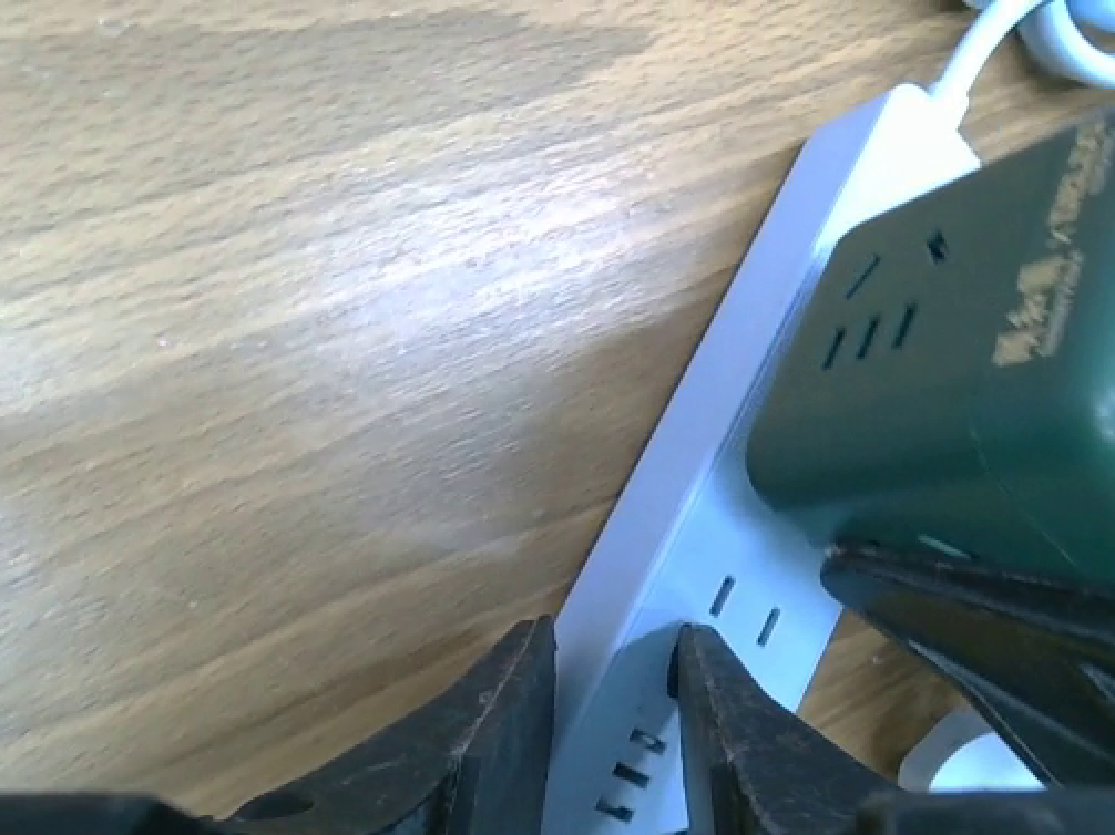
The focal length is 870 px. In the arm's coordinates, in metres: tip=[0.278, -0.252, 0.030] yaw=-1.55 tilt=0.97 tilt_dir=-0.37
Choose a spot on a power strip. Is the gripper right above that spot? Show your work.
Power strip: pixel (690, 552)
Spot straight below the gripper: (615, 638)
Gap right in the image ≈ 0.013 m
Gap up in the image ≈ 0.015 m
Image right, in the arm's axes = (cos(yaw), sin(yaw)) = (cos(-1.55), sin(-1.55)) = (0.021, -1.000)
Image up, in the arm's axes = (-sin(yaw), cos(yaw)) = (1.000, 0.021)
Move = gap right * image right + gap up * image up = 0.013 * (0.021, -1.000) + 0.015 * (1.000, 0.021) = (0.015, -0.013) m
Target = tip + move = (0.278, -0.252) + (0.015, -0.013) = (0.293, -0.265) m
Length of the move = sqrt(0.015^2 + (-0.013)^2) = 0.01985 m
Lined up (within 0.02 m)? 0.01985 < 0.02, so yes
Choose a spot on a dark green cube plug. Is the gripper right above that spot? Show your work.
Dark green cube plug: pixel (1058, 366)
Spot straight below the gripper: (615, 638)
Gap right in the image ≈ 0.017 m
Gap up in the image ≈ 0.037 m
Image right, in the arm's axes = (cos(yaw), sin(yaw)) = (cos(-1.55), sin(-1.55)) = (0.021, -1.000)
Image up, in the arm's axes = (-sin(yaw), cos(yaw)) = (1.000, 0.021)
Move = gap right * image right + gap up * image up = 0.017 * (0.021, -1.000) + 0.037 * (1.000, 0.021) = (0.037, -0.016) m
Target = tip + move = (0.278, -0.252) + (0.037, -0.016) = (0.315, -0.268) m
Length of the move = sqrt(0.037^2 + (-0.016)^2) = 0.040 m
Lined up (within 0.02 m)? 0.040 >= 0.02, so no
